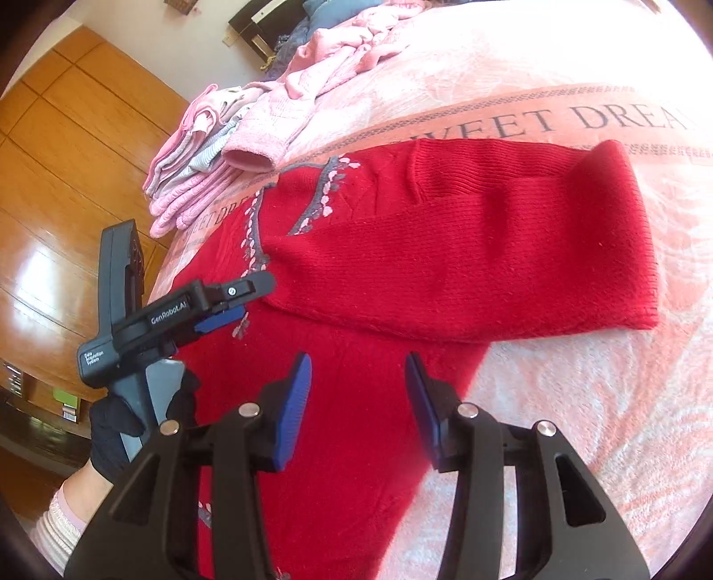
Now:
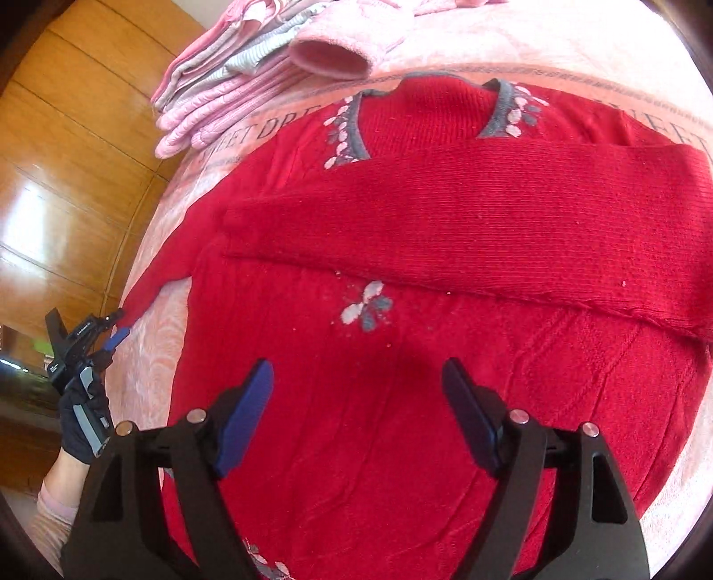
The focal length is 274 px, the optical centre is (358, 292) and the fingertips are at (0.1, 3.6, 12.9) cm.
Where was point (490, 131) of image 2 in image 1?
[312, 205]
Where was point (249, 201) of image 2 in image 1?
[208, 274]
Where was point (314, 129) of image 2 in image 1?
[239, 218]
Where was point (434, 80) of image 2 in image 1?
[291, 174]
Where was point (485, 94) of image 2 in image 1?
[315, 176]
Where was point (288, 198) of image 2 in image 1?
[225, 272]
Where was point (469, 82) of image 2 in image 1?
[315, 166]
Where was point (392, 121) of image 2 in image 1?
[274, 208]
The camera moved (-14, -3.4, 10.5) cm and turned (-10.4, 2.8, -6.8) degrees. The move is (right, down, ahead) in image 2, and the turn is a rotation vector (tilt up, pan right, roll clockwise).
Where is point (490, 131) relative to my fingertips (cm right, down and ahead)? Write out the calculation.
In image 1: (312, 205)
Lens distortion: too large to triangulate
Estimated depth: about 14.9 cm
Right of the camera: about 9.2 cm
Down from the camera: about -11.1 cm
From the fingertips = (right, down, depth) - fingertips = (9.2, -11.1, 14.9) - (0.1, 3.6, 12.9) = (9.1, -14.7, 2.0) cm
Is that point where the fingertips would close? no
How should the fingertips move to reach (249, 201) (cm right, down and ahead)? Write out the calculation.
In image 1: (208, 274)
Lens distortion: too large to triangulate
Estimated depth: about 23.6 cm
Right of the camera: about -10.4 cm
Down from the camera: about -8.6 cm
From the fingertips = (right, down, depth) - fingertips = (-10.4, -8.6, 23.6) - (0.1, 3.6, 12.9) = (-10.5, -12.2, 10.7) cm
Is that point where the fingertips would close? no
